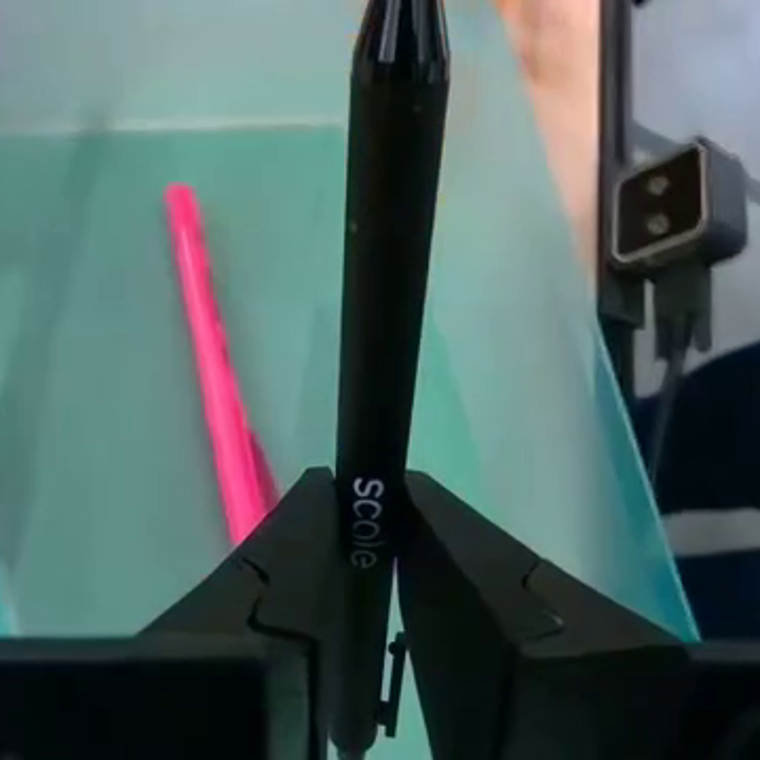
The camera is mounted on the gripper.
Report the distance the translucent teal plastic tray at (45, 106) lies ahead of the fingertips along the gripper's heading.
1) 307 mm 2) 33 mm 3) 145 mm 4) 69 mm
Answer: 3
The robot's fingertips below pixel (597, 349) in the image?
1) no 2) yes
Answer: 2
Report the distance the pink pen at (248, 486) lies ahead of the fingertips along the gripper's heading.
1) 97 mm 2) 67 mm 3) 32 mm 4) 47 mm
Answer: 1
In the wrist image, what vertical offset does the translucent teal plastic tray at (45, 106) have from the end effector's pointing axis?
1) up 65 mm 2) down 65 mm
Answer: 1
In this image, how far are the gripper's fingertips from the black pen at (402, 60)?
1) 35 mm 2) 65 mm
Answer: 2
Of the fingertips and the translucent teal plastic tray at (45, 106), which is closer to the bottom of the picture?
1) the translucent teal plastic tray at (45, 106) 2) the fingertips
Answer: 2
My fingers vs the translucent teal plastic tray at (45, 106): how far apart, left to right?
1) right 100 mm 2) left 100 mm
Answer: 2
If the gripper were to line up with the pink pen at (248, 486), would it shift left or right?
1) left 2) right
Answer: 1
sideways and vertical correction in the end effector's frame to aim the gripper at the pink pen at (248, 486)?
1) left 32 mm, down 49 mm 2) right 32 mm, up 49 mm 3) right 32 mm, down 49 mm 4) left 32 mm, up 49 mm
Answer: 1
